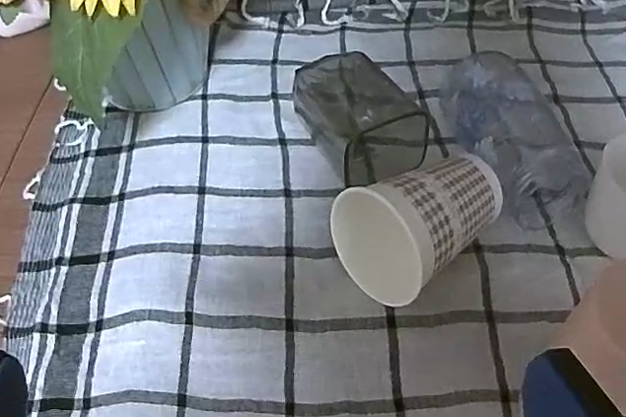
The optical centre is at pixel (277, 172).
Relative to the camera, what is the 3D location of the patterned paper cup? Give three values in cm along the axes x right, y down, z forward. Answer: (7.2, 2.1, 30.7)
